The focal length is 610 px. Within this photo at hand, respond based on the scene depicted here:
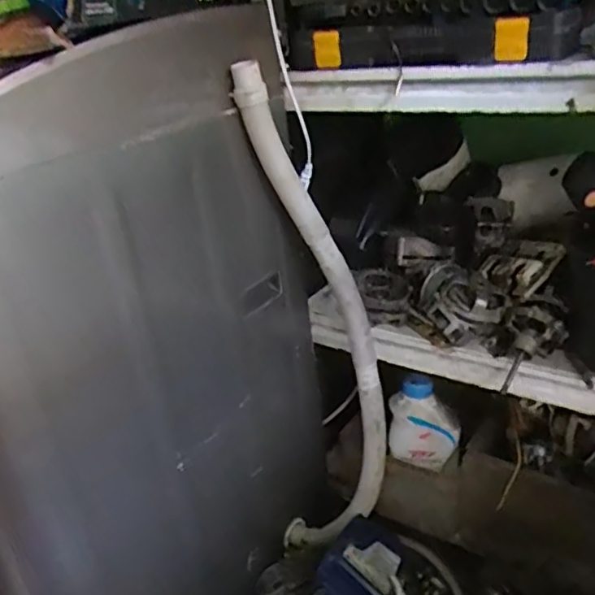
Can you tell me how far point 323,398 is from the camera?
1.089 metres

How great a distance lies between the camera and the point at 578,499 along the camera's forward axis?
89.0cm

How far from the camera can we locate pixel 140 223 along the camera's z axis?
66.4cm

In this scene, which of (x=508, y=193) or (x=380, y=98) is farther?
(x=508, y=193)

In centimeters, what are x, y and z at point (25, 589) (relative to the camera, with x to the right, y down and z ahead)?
(-32.5, 34.9, 72.9)

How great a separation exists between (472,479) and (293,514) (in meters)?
0.301

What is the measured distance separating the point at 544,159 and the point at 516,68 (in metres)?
0.313

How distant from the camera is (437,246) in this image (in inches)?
37.50

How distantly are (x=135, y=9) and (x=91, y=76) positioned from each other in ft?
0.265

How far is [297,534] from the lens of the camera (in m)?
1.019

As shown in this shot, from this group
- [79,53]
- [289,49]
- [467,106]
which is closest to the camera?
[79,53]

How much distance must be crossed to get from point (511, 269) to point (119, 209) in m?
0.553

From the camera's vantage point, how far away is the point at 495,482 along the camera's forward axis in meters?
0.919

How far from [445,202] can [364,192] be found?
164mm

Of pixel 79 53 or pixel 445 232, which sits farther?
pixel 445 232

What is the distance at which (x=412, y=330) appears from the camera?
0.947 m

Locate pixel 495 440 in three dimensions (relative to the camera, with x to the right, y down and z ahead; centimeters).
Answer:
(31.2, 22.6, 96.1)

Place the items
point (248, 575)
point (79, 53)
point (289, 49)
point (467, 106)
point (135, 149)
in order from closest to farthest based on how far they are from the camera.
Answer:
1. point (79, 53)
2. point (135, 149)
3. point (467, 106)
4. point (289, 49)
5. point (248, 575)

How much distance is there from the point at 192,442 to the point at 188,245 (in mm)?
253

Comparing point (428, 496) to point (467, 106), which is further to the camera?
point (428, 496)

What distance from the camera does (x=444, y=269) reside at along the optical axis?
0.910m

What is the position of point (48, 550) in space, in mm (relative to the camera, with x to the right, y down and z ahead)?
(-298, 302, 729)

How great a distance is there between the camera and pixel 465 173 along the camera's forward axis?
104.9 centimetres
